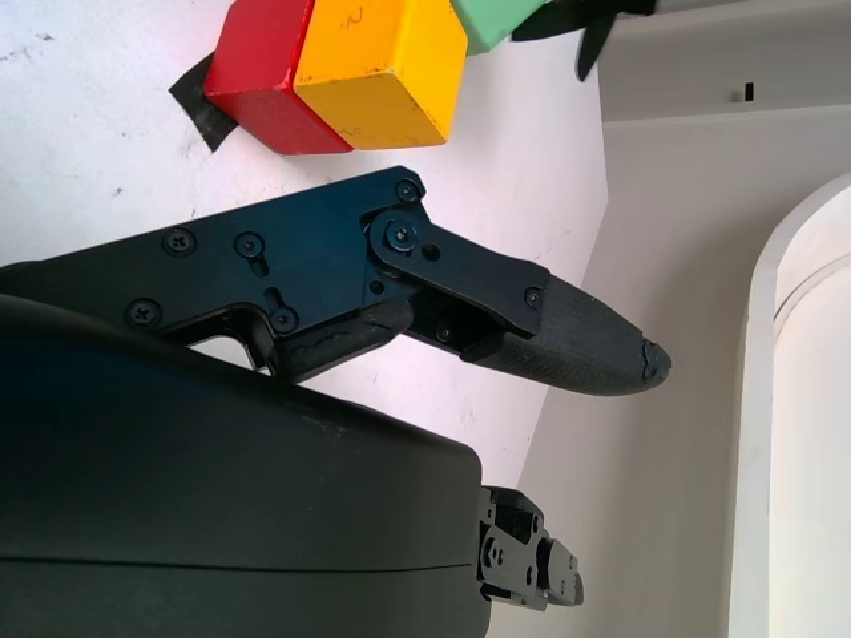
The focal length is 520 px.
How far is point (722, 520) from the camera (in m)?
0.787
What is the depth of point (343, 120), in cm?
21.3
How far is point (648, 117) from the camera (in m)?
1.428
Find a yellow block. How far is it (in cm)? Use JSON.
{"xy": [379, 69], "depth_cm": 17.8}
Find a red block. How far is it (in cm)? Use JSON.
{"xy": [261, 40], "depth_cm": 20.8}
